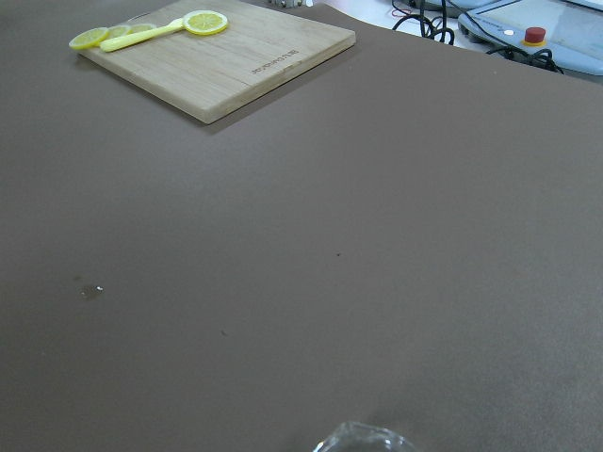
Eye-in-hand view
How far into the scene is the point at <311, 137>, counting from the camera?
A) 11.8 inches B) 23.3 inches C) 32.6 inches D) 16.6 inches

D

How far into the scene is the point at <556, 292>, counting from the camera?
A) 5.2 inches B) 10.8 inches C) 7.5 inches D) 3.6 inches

B

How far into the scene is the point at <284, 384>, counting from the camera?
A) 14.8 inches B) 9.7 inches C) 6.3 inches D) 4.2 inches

B

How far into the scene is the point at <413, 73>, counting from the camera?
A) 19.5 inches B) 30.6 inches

A

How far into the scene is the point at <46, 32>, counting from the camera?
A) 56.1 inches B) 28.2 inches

B

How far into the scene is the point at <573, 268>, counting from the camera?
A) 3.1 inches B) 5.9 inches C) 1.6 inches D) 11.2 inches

D

